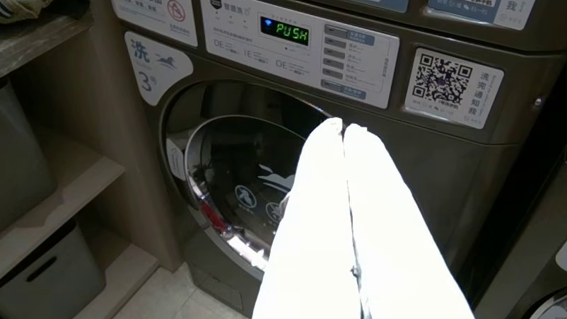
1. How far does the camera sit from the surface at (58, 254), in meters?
1.133 m
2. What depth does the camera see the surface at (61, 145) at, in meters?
1.181 m
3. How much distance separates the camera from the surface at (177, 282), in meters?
1.427 m
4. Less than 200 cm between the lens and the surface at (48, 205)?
Yes
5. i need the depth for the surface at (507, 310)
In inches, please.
29.8 in
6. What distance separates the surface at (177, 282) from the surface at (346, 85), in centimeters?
102.3 cm
